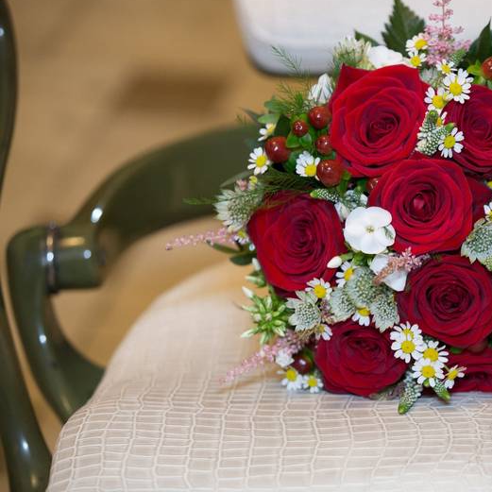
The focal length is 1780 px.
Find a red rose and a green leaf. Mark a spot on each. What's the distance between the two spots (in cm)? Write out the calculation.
Red rose: pixel (376, 117), depth: about 106.5 cm
Green leaf: pixel (401, 25), depth: about 116.1 cm
Difference across the image: about 6.5 cm
Depth difference = 116.1 - 106.5 = 9.6 cm
Straight-line distance = sqrt(difference across the image^2 + depth difference^2) = sqrt(6.5^2 + 9.6^2) = 11.6 cm
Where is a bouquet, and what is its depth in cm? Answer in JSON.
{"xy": [439, 217], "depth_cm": 104.6}
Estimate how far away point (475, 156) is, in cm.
106.8
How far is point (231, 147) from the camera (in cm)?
136.5
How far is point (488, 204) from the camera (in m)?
1.080
